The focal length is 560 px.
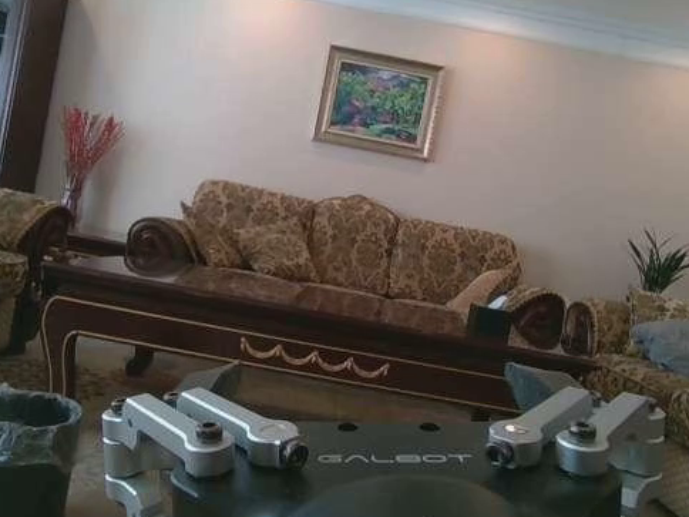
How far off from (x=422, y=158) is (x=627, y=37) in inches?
63.65

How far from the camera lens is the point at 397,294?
3.323m

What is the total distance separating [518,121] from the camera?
3.706 metres

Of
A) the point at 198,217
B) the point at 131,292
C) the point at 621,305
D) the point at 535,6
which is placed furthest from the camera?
the point at 535,6

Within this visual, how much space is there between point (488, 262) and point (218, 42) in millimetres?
2283

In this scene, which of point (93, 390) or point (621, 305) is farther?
point (621, 305)

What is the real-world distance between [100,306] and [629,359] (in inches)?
77.54

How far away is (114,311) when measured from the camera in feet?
5.471

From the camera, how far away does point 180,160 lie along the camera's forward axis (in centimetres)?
370.6

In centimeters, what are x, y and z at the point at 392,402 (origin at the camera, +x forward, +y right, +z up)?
(259.7, 22.1, -66.6)

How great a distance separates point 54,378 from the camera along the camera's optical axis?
66.31 inches

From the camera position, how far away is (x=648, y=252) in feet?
12.190

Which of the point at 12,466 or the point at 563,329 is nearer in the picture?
the point at 12,466

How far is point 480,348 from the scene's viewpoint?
164.3 centimetres

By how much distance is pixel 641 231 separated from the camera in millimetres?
3718

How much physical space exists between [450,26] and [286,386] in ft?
8.533

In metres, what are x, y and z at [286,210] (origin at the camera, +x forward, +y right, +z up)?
(3.419, -0.353, 0.297)

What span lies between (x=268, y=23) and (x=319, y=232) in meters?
1.480

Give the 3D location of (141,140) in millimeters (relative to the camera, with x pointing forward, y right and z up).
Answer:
(3701, -1352, 789)

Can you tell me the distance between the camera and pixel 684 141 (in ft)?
12.169

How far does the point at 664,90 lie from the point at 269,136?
2677 mm

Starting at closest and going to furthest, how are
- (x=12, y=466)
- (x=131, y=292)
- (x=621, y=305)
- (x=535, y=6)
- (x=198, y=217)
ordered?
(x=12, y=466) → (x=131, y=292) → (x=621, y=305) → (x=198, y=217) → (x=535, y=6)

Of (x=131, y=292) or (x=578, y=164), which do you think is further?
(x=578, y=164)
